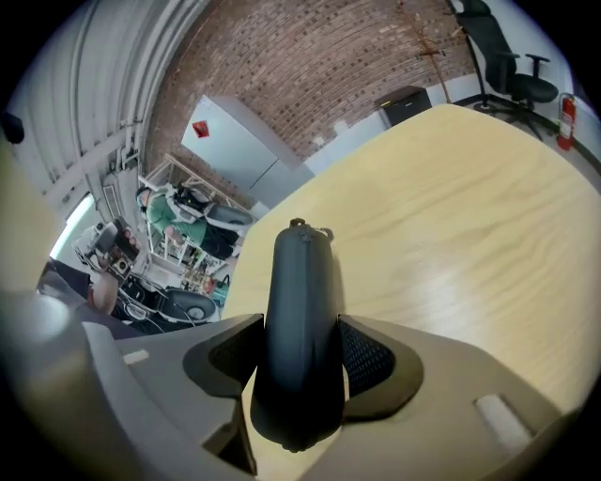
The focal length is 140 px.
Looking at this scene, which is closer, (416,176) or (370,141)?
(416,176)

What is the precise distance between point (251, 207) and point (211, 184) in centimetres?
75.3

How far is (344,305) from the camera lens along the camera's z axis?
0.125 metres

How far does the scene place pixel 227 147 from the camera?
1.014 m

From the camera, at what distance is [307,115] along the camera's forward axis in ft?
3.980

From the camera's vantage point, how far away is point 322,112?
1.175m

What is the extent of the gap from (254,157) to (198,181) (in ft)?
4.223

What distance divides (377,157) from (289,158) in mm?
1397

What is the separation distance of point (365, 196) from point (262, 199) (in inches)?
58.24

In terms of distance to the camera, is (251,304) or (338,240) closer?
(338,240)

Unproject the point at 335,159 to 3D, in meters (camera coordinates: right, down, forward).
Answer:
(0.432, -1.056, 1.601)

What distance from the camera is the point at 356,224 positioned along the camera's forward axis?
0.164 m

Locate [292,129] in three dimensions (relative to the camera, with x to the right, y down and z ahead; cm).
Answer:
(-9.7, -129.2, 135.0)

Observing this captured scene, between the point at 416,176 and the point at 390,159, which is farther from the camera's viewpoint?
the point at 390,159

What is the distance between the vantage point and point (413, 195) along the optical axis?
12.6cm

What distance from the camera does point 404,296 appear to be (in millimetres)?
94

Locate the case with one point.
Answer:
(300,311)

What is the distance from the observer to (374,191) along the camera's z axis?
168 mm
